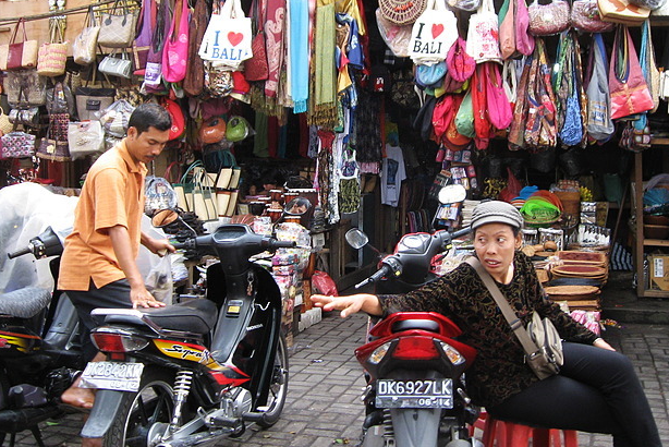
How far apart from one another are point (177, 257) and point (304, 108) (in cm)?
191

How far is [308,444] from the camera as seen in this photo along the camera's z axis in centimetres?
430

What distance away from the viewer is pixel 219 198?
7753 millimetres

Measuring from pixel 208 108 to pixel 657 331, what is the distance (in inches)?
192

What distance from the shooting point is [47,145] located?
8.06m

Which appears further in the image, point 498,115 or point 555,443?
point 498,115

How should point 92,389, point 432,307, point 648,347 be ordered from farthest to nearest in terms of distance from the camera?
point 648,347 → point 92,389 → point 432,307

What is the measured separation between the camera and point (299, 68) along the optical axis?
6.88 m

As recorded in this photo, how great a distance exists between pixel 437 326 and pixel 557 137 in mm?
4480

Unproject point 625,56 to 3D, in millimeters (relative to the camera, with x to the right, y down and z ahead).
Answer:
(2640, -1515, 6535)

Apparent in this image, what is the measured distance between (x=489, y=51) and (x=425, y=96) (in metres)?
1.06

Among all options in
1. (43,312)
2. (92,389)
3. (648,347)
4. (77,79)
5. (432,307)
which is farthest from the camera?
(77,79)

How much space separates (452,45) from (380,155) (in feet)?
8.11

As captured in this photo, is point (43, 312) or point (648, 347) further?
point (648, 347)

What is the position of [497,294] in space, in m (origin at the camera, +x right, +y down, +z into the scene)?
(0.66, 0.29, 2.93)

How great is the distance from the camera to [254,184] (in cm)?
877

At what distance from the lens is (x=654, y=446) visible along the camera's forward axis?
2819 millimetres

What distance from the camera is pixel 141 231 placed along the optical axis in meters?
4.14

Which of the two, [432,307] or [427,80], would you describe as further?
[427,80]

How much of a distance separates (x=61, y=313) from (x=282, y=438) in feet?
4.87

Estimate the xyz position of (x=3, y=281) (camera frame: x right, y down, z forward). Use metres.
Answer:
(-2.02, 0.36, 4.57)

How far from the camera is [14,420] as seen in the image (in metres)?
3.76

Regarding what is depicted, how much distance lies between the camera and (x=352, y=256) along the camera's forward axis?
921cm
